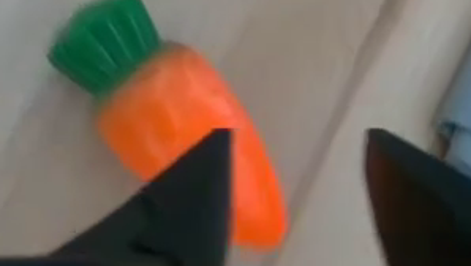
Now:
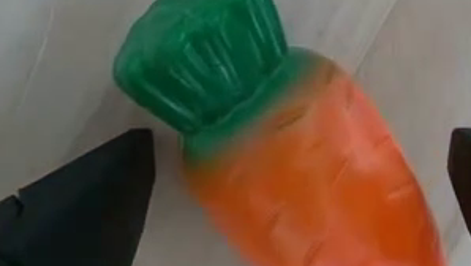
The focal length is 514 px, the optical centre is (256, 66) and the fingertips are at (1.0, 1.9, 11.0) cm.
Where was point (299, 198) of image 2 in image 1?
[156, 120]
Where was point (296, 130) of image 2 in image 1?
[154, 80]
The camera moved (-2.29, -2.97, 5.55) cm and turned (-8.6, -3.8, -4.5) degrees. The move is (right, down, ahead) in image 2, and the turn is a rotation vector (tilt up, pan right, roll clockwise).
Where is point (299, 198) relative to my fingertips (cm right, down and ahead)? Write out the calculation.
Match in image 1: (156, 120)
Lens distortion: small
Without the rotation = (156, 120) rotated by (8.6, 3.8, 4.5) degrees = (190, 36)
Shift in y = 36 - 198 = -162 px
Pixels from centre = 36 - 66 = -30 px
Depth = (focal length * move down - pixels from centre * move ahead) / shift = (514 * (-2.97) - (-30) * 5.55) / (-162) = (-1526.58 - (-166.5)) / (-162) = -1360.08 / (-162) = 8.4 cm
Right of the camera = (x - centre x) * depth / focal length = (299 - 256) * 8.4 / 514 = 0.7 cm
Down from the camera = (y - centre y) * depth / focal length = (198 - 66) * 8.4 / 514 = 2.2 cm
Offset = (right, down, depth) - fingertips = (0.7, 2.2, 8.4) - (1.0, 1.9, 11.0) = (-0.3, 0.3, -2.6) cm
Between the fingers? yes
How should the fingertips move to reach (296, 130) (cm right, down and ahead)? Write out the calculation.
Match in image 1: (154, 80)
Lens distortion: small
Without the rotation = (154, 80) rotated by (8.6, 3.8, 4.5) degrees = (191, -4)
Shift in y = -4 - 130 = -134 px
Pixels from centre = -4 - 66 = -70 px
Depth = (focal length * move down - pixels from centre * move ahead) / shift = (514 * (-2.97) - (-70) * 5.55) / (-134) = (-1526.58 - (-388.5)) / (-134) = -1138.08 / (-134) = 8.5 cm
Right of the camera = (x - centre x) * depth / focal length = (296 - 256) * 8.5 / 514 = 0.7 cm
Down from the camera = (y - centre y) * depth / focal length = (130 - 66) * 8.5 / 514 = 1.1 cm
Offset = (right, down, depth) - fingertips = (0.7, 1.1, 8.5) - (1.0, 1.9, 11.0) = (-0.3, -0.8, -2.5) cm
Between the fingers? maybe
